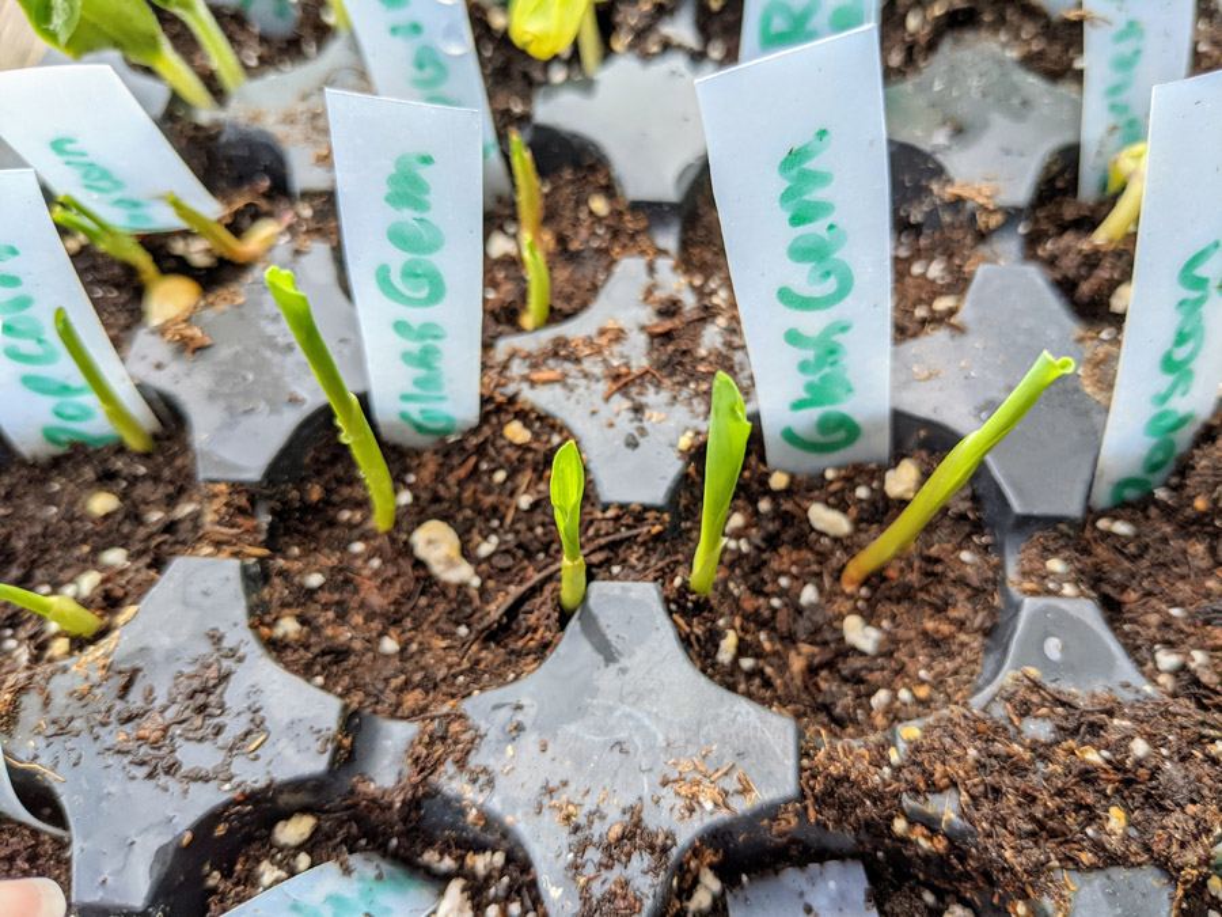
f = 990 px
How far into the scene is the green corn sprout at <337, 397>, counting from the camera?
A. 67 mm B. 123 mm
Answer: B
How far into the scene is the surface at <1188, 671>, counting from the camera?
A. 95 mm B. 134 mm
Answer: B
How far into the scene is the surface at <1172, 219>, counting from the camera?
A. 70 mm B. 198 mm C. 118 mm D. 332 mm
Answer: C
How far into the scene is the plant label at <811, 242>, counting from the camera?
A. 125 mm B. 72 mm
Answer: A
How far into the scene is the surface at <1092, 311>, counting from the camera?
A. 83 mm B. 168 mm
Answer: B
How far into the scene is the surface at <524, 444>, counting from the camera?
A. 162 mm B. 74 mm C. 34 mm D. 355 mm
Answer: A
